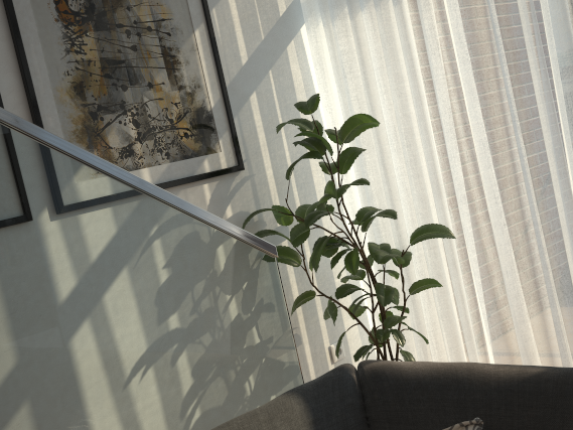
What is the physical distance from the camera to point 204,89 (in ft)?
11.8

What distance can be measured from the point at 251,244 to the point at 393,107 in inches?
66.7

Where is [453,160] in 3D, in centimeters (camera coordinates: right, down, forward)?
(66, -22, 352)

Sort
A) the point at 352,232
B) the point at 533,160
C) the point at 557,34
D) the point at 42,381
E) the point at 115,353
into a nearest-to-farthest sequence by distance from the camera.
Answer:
the point at 42,381
the point at 115,353
the point at 557,34
the point at 533,160
the point at 352,232

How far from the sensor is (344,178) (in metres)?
3.96

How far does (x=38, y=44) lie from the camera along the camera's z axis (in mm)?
3119

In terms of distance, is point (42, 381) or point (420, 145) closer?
point (42, 381)

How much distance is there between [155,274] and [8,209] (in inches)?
14.3

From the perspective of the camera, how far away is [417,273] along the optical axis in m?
3.77

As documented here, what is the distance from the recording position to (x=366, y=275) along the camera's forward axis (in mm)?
3995

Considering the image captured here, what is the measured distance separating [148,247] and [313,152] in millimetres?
1601

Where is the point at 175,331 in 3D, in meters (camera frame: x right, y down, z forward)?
(-0.25, 0.26, 2.01)

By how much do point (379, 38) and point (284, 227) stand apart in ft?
2.91

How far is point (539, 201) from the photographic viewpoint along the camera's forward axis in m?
3.36

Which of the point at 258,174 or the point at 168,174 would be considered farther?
the point at 258,174

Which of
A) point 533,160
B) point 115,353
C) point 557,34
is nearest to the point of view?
point 115,353

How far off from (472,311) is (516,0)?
4.20 ft

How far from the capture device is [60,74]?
3168 mm

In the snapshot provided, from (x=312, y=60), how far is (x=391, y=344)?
1303mm

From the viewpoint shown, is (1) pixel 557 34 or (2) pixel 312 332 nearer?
(1) pixel 557 34

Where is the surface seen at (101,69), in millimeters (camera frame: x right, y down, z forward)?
(-670, -525, 3280)

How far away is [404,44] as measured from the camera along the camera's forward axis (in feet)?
11.6

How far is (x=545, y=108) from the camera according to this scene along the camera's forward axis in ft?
10.4
